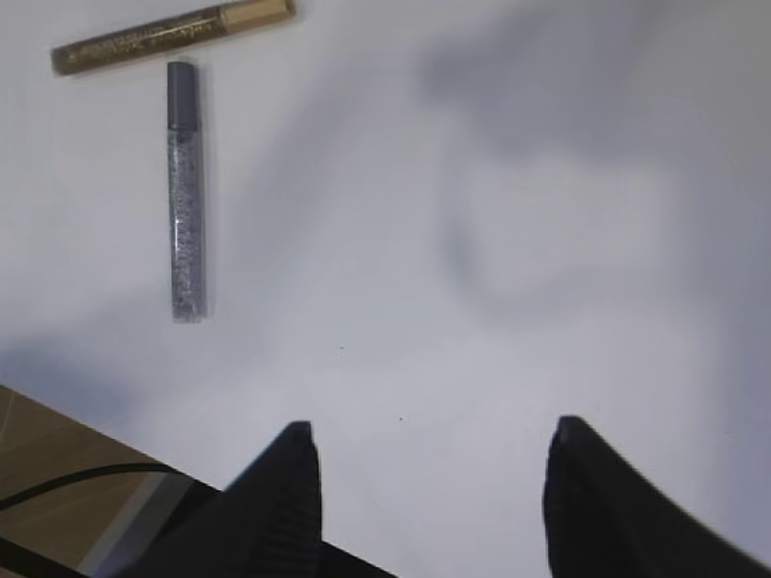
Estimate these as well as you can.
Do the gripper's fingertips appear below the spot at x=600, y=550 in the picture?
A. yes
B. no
B.
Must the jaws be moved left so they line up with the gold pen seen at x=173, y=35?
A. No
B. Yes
B.
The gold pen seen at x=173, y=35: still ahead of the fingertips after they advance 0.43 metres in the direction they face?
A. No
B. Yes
A.
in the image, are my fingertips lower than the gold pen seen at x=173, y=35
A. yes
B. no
A.
